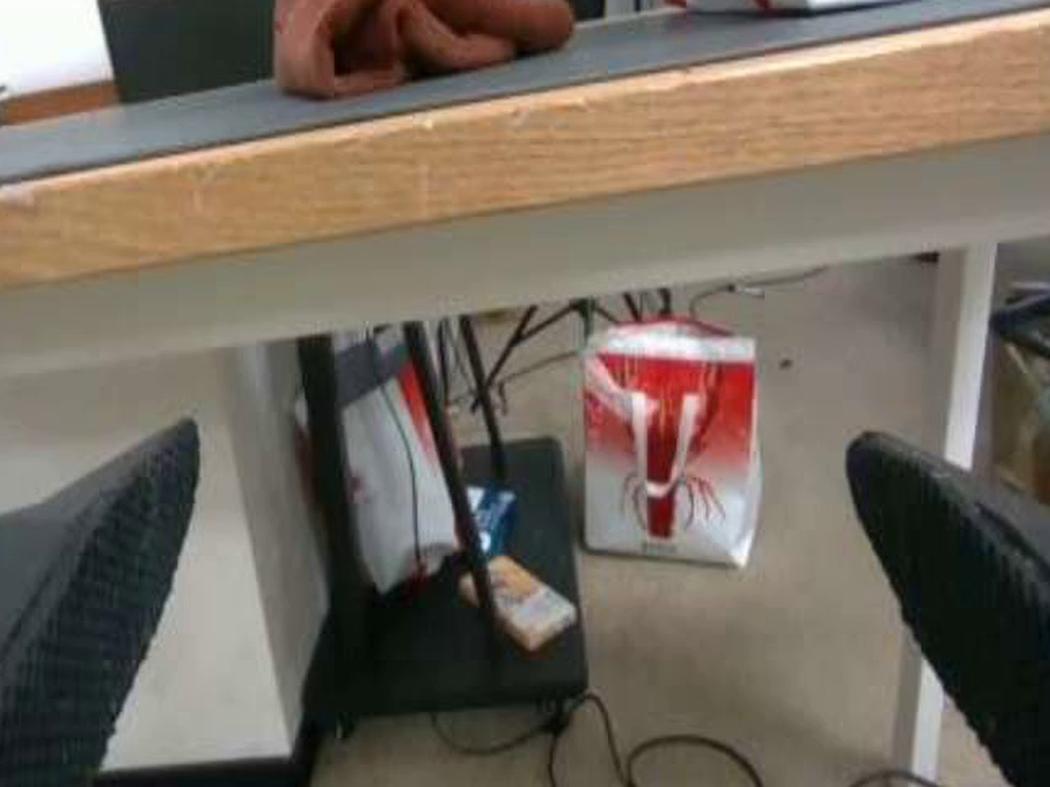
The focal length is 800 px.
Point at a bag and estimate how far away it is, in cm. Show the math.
Position in the image: (672, 466)
Opposite edges: (586, 442), (757, 442)
Size in the image = 757 - 586 = 171 px
Physical size: about 28.9 cm
Distance = focal length * physical size / size in the image = 800 * 28.9 / 171 = 135.2 cm
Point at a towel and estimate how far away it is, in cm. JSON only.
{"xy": [372, 15], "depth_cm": 33.9}
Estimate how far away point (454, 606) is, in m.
1.246
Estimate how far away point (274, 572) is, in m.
1.047
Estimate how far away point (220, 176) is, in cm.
24.9
